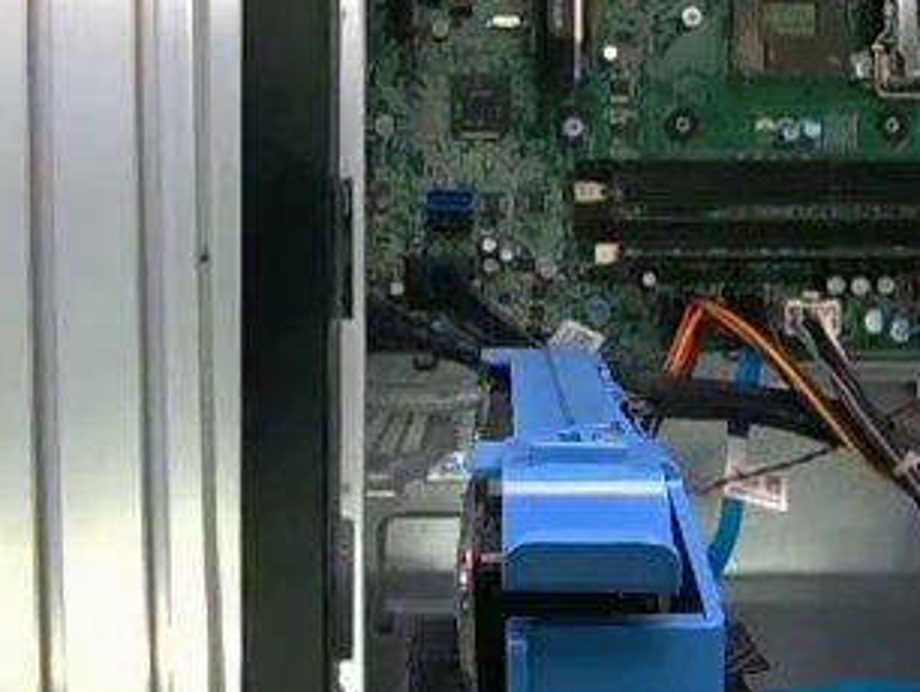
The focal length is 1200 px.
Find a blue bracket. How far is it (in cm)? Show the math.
Location: (611, 687)
Opposite edges: (507, 633), (720, 612)
Span in pixels = √((720 − 507)² + (633 − 612)²) = 214 px
Actual span ≈ 2.1 cm
Depth = focal length × actual span / span in pixels = 1200 × 2.1 / 214 = 11.8 cm
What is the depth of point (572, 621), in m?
0.12
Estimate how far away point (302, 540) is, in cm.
26.0
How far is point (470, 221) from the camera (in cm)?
41.3
